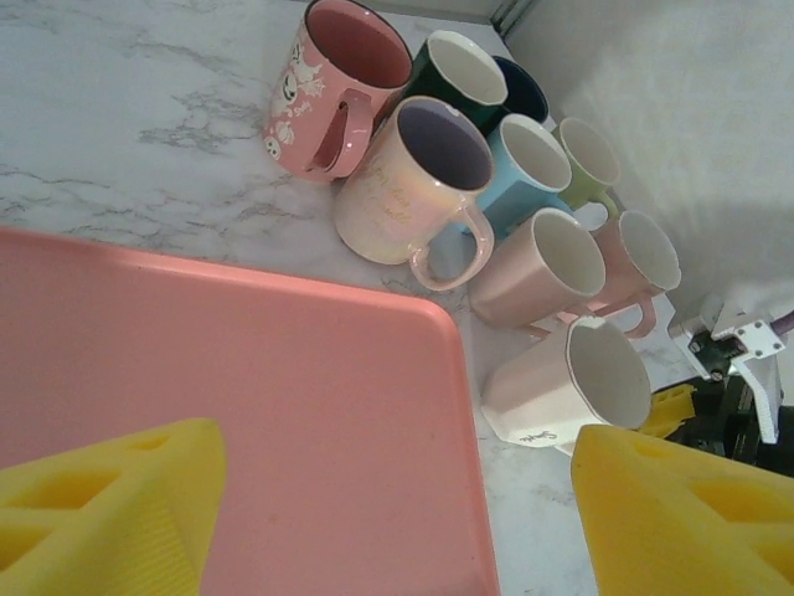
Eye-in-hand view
* **forward distance from the gripper tips along the gripper's pointing direction to the tray at [248, 371]:** 18.7 cm
* **the white mug at [566, 392] lateral side relative to the gripper:** right
* **jaw tips to the white mug at [566, 392] forward along the approach axis:** 18.2 cm
* **the tray at [248, 371] left-right relation to gripper:** left
